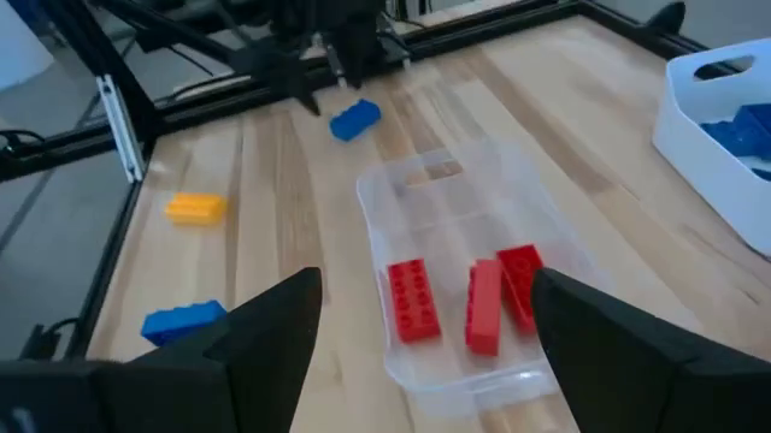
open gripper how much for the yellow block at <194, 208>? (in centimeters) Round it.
About 4cm.

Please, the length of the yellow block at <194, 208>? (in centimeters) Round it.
Maybe 7cm.

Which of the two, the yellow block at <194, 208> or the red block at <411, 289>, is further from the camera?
Farther: the yellow block

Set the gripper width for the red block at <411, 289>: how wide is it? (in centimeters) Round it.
The red block at <411, 289>: about 3cm.

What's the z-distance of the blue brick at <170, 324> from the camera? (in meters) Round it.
0.32m from the camera.

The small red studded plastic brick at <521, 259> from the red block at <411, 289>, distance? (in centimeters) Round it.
~9cm

